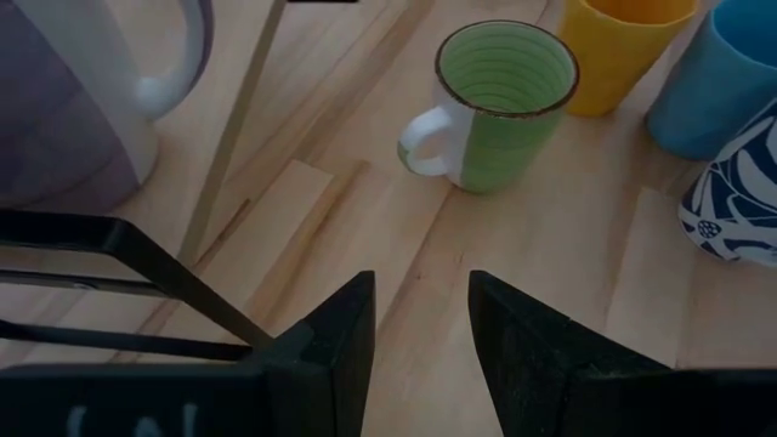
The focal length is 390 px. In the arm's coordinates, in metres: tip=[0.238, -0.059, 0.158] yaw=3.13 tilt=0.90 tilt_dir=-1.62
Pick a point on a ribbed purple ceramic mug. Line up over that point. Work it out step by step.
Ribbed purple ceramic mug: pixel (81, 107)
Spot straight below the gripper: (398, 387)
Gap right in the picture ≈ -0.097 m
Gap up in the picture ≈ 0.044 m
Picture right, in the arm's axes = (cos(yaw), sin(yaw)) = (cos(3.13), sin(3.13)) = (-1.000, 0.012)
Picture up, in the arm's axes = (-sin(yaw), cos(yaw)) = (-0.012, -1.000)
Move = gap right × picture right + gap up × picture up = -0.097 × (-1.000, 0.012) + 0.044 × (-0.012, -1.000) = (0.096, -0.045) m
Goal = tip + move = (0.238, -0.059) + (0.096, -0.045) = (0.334, -0.104) m
Length of the move = √(0.096² + (-0.045)²) = 0.106 m
Lined up before moving (within 0.02 m)? 0.106 ≥ 0.02, so no
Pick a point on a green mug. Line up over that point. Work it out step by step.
Green mug: pixel (505, 66)
Spot straight below the gripper: (398, 387)
Gap right in the picture ≈ 0.073 m
Gap up in the picture ≈ 0.195 m
Picture right, in the arm's axes = (cos(yaw), sin(yaw)) = (cos(3.13), sin(3.13)) = (-1.000, 0.012)
Picture up, in the arm's axes = (-sin(yaw), cos(yaw)) = (-0.012, -1.000)
Move = gap right × picture right + gap up × picture up = 0.073 × (-1.000, 0.012) + 0.195 × (-0.012, -1.000) = (-0.075, -0.194) m
Goal = tip + move = (0.238, -0.059) + (-0.075, -0.194) = (0.163, -0.253) m
Length of the move = √((-0.075)² + (-0.194)²) = 0.208 m
Lined up before moving (within 0.02 m)? 0.208 ≥ 0.02, so no
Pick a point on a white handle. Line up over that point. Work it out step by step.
White handle: pixel (163, 91)
Spot straight below the gripper: (398, 387)
Gap right in the picture ≈ -0.087 m
Gap up in the picture ≈ 0.066 m
Picture right, in the arm's axes = (cos(yaw), sin(yaw)) = (cos(3.13), sin(3.13)) = (-1.000, 0.012)
Picture up, in the arm's axes = (-sin(yaw), cos(yaw)) = (-0.012, -1.000)
Move = gap right × picture right + gap up × picture up = -0.087 × (-1.000, 0.012) + 0.066 × (-0.012, -1.000) = (0.086, -0.067) m
Goal = tip + move = (0.238, -0.059) + (0.086, -0.067) = (0.324, -0.126) m
Length of the move = √(0.086² + (-0.067)²) = 0.109 m
Lined up before moving (within 0.02 m)? 0.109 ≥ 0.02, so no
